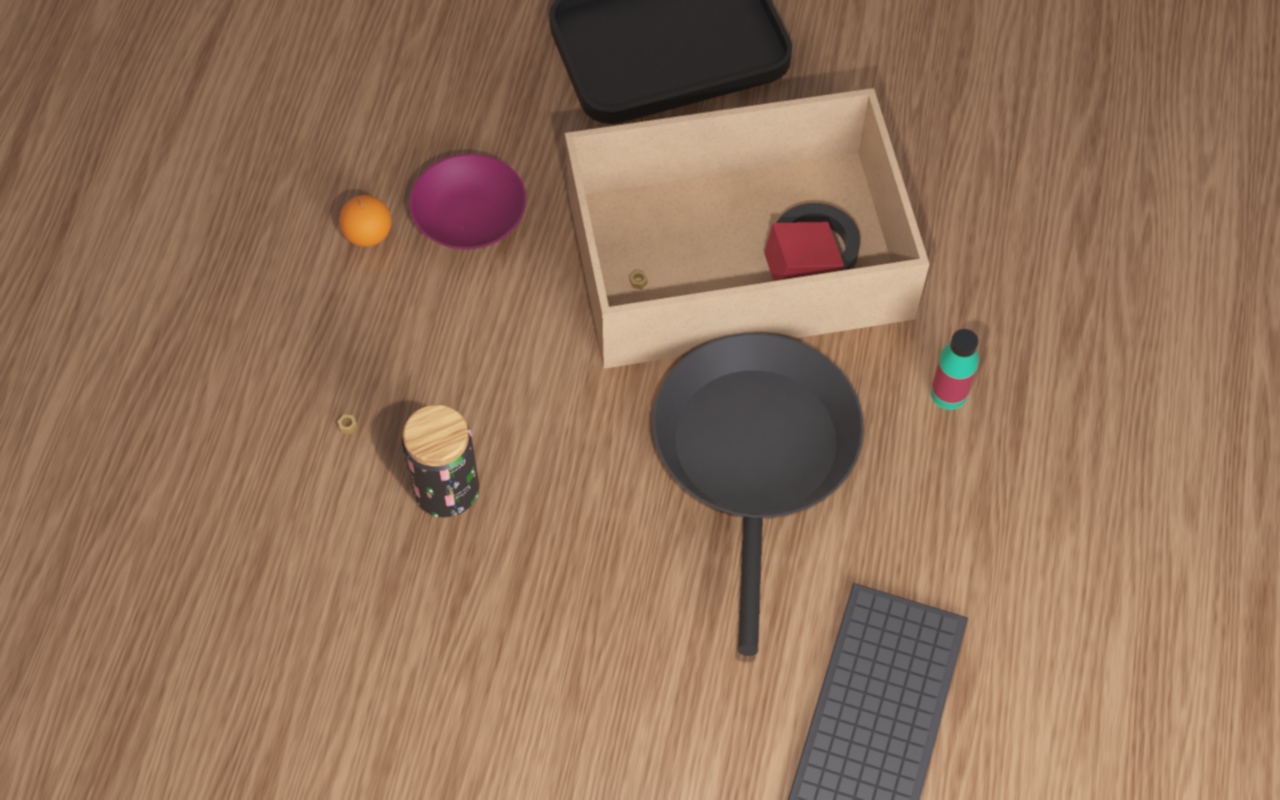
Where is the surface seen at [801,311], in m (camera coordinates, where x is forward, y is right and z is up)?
(2.128, 0.189, 0.103)

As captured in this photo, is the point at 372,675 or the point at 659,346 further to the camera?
the point at 659,346

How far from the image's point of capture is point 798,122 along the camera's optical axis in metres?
2.23

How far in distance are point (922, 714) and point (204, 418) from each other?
88.6 cm

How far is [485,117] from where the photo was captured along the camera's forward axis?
2.34 metres

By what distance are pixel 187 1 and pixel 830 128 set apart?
0.88 m

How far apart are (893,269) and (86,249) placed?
3.223 feet

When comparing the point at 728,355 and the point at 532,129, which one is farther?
the point at 532,129

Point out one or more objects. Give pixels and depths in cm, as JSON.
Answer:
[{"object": "pan", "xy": [757, 438], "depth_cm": 210.8}, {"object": "bowl", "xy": [468, 201], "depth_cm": 227.1}]

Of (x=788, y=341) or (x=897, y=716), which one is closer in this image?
(x=897, y=716)

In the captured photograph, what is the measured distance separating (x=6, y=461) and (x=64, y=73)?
57.0 centimetres

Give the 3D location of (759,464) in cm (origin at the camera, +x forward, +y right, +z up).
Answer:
(209.1, 13.7, -7.4)

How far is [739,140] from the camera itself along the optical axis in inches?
88.24

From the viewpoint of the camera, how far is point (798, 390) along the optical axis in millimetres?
2139

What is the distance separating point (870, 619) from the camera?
1984 millimetres

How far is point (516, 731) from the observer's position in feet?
6.36

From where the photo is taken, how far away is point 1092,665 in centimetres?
197.7

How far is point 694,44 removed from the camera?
2.40 metres
